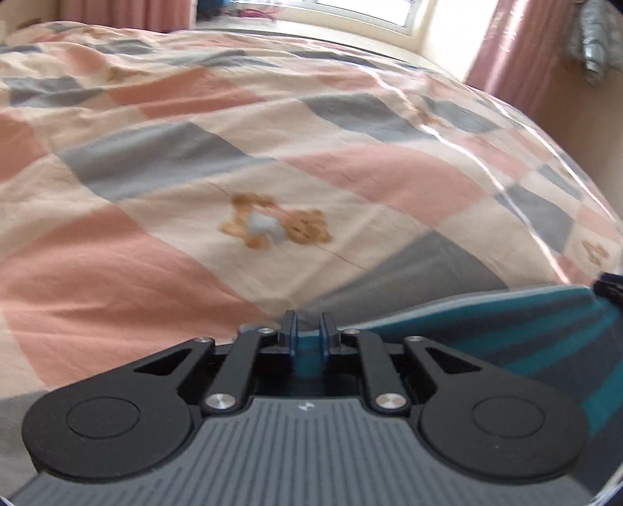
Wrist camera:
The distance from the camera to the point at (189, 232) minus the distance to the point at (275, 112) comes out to -12 cm.
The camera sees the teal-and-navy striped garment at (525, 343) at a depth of 15 cm.
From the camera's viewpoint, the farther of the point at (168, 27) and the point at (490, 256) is the point at (168, 27).
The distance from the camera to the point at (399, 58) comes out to 124 cm.
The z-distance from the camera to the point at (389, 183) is 24 cm.
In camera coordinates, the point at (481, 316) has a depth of 15 cm.
